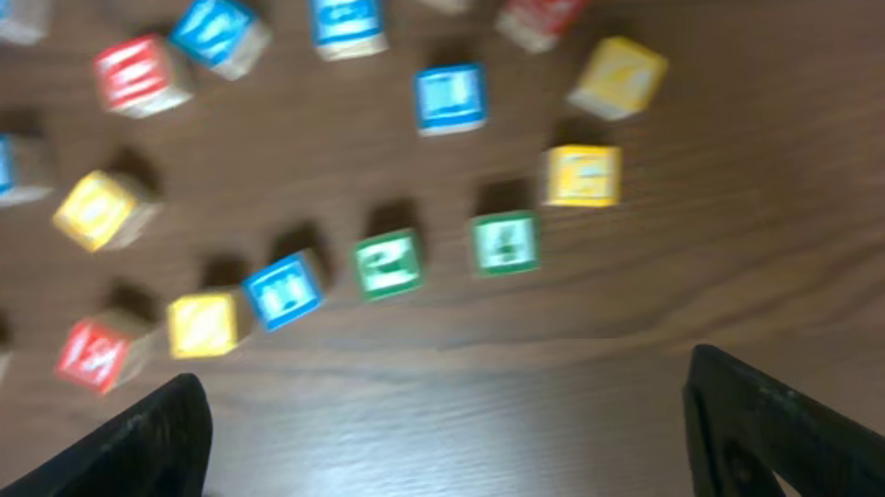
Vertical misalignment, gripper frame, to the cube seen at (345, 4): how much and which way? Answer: For the arm to point straight at the cube seen at (345, 4), its up/down shift in the gripper's own frame is 53 millimeters up.
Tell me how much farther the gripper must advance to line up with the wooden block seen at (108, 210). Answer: The forward distance from the fingertips along the tool axis to the wooden block seen at (108, 210) is 181 millimeters.
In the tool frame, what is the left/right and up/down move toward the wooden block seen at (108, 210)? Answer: The alignment correction needed for the wooden block seen at (108, 210) in the end effector's frame is 170 millimeters left and 45 millimeters down.
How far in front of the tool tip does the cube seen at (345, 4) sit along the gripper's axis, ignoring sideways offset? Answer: Along the tool axis, the cube seen at (345, 4) sits beyond the tool tip by 224 millimeters.
